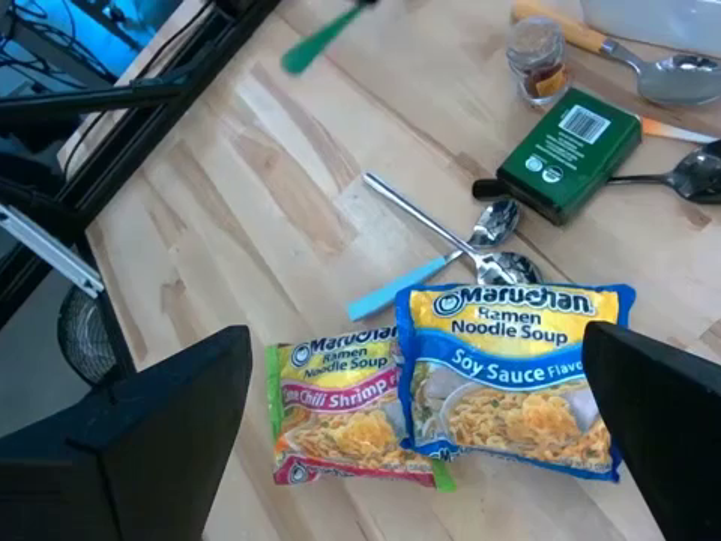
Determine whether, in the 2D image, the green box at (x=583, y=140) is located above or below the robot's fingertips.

Above.

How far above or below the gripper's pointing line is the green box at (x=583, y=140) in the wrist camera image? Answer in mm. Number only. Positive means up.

+20

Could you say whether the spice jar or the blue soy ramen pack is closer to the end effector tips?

blue soy ramen pack

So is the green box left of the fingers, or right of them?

right

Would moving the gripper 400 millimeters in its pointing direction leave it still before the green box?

No.

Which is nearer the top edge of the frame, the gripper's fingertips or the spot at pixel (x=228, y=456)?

The gripper's fingertips.

